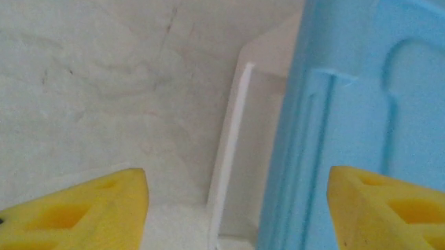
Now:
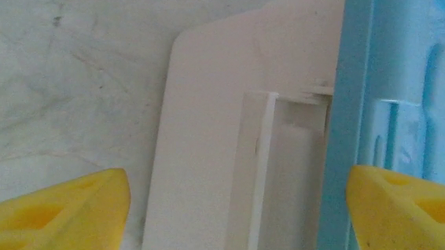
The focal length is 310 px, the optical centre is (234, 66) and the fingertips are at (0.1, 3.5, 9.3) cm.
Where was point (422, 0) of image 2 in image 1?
[358, 3]
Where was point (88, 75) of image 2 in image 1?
[184, 65]
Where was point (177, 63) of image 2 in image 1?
[243, 59]
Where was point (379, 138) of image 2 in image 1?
[312, 97]
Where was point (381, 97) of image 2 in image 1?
[314, 67]
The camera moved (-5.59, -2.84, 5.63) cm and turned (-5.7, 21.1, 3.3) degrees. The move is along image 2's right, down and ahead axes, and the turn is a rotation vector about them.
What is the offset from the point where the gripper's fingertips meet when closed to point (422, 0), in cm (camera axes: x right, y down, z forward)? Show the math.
Same point in image 1: (358, 3)
Lens distortion: small
Corrected for the turn = (358, 3) rotated by (5.7, -21.1, -3.3) degrees = (235, -28)
Parallax in x = 235 - 422 = -187 px
Pixels from centre = 235 - 234 = 1 px
Depth = (focal length * move right - pixels from centre * move ahead) / parallax = (310 * (-5.59) - 1 * 5.63) / (-187) = (-1732.9 - 5.63) / (-187) = -1738.53 / (-187) = 9.3 cm
Right of the camera = (x - centre x) * depth / focal length = (422 - 234) * 9.3 / 310 = 5.6 cm
Down from the camera = (y - centre y) * depth / focal length = (0 - 66) * 9.3 / 310 = -2.0 cm
From the fingertips = (right, down, depth) - fingertips = (5.6, -2.0, 9.3) - (0.1, 3.5, 9.3) = (5.5, -5.5, 0.0) cm
Between the fingers? no
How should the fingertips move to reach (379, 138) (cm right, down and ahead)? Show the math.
Same point in image 1: (312, 97)
Lens distortion: small
Corrected for the turn = (312, 97) rotated by (5.7, -21.1, -3.3) degrees = (197, 64)
Parallax in x = 197 - 379 = -182 px
Pixels from centre = 197 - 234 = -37 px
Depth = (focal length * move right - pixels from centre * move ahead) / parallax = (310 * (-5.59) - (-37) * 5.63) / (-182) = (-1732.9 - (-208.31)) / (-182) = -1524.59 / (-182) = 8.4 cm
Right of the camera = (x - centre x) * depth / focal length = (379 - 234) * 8.4 / 310 = 3.9 cm
Down from the camera = (y - centre y) * depth / focal length = (138 - 66) * 8.4 / 310 = 2.0 cm
From the fingertips = (right, down, depth) - fingertips = (3.9, 2.0, 8.4) - (0.1, 3.5, 9.3) = (3.8, -1.5, -0.9) cm
Between the fingers? maybe
